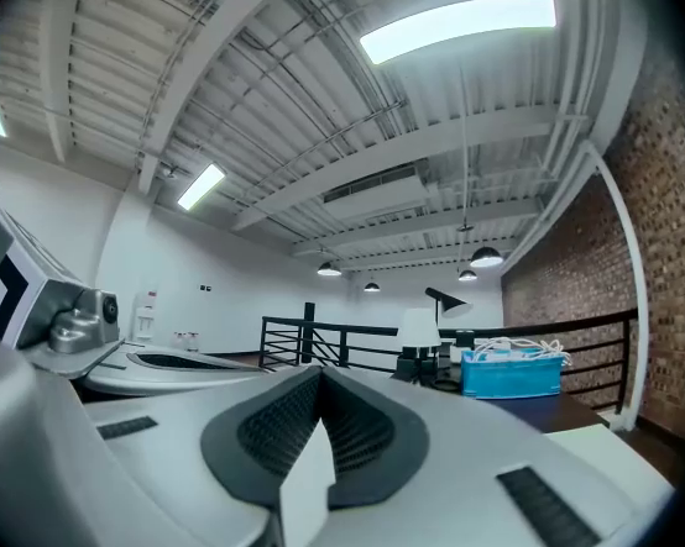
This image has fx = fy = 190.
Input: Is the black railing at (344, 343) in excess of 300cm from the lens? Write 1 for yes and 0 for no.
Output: 0
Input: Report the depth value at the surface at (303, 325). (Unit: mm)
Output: 2434mm.
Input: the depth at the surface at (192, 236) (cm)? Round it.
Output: 266cm.
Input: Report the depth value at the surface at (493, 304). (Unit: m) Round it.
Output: 3.98m.
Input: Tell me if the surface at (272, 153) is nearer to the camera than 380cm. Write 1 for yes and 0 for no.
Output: 1
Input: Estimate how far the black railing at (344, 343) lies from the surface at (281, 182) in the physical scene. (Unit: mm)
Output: 2349mm.
